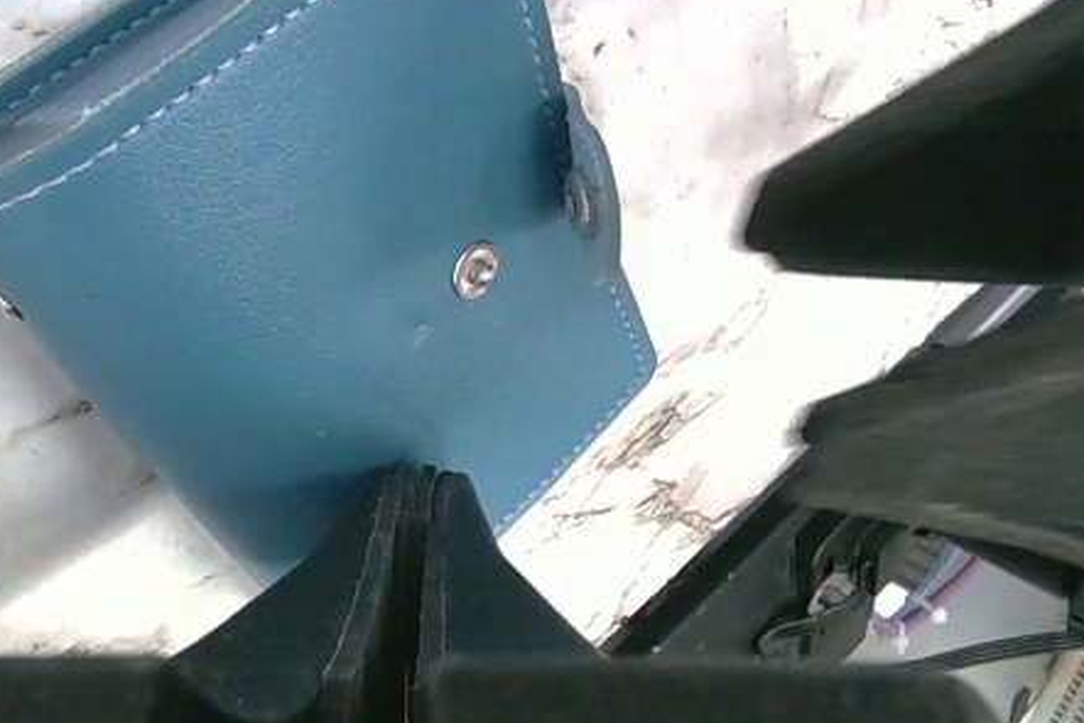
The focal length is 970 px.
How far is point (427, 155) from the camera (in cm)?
12.4
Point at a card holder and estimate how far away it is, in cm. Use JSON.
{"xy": [293, 202], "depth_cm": 11.5}
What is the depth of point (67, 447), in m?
0.140
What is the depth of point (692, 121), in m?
0.207
